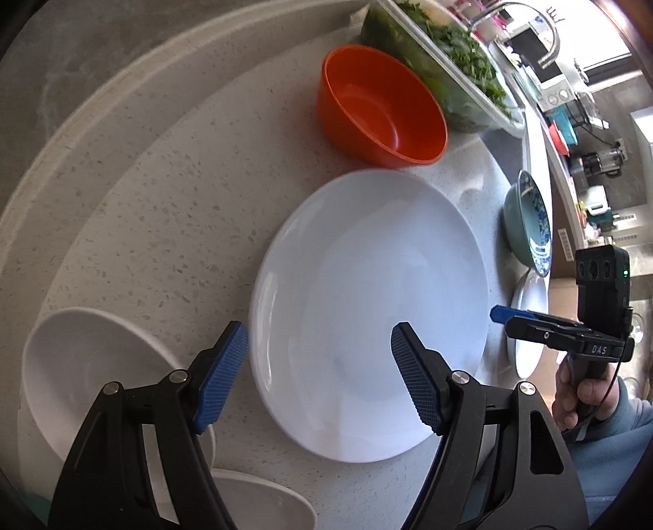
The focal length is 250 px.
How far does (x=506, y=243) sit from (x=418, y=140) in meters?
0.222

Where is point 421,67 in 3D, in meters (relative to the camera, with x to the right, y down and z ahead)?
(0.087, -0.178, 0.151)

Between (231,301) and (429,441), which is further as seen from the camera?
(429,441)

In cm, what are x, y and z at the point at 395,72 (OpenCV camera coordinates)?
(6.1, -16.6, 15.3)

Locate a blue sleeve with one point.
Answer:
[622, 440]

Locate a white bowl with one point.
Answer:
[82, 367]

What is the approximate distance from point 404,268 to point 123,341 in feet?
0.637

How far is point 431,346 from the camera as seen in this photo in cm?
18.9

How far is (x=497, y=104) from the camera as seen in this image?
7.77 inches

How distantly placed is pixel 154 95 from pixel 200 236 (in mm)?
115

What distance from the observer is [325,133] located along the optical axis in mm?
170

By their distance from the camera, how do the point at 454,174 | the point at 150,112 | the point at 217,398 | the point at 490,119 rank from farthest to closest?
1. the point at 454,174
2. the point at 490,119
3. the point at 150,112
4. the point at 217,398

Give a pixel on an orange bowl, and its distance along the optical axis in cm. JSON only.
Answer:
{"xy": [380, 110], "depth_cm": 18.5}

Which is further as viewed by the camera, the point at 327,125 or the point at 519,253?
the point at 519,253

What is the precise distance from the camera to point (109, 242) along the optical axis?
0.105 m

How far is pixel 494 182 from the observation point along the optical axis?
0.941 ft

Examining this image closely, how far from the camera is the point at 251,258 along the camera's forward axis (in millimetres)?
143

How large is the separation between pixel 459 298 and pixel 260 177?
0.194m

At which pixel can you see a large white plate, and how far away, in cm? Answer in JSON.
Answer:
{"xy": [367, 314], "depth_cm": 16.5}

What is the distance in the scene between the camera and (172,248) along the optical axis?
0.122 m

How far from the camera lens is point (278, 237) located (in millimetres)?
136
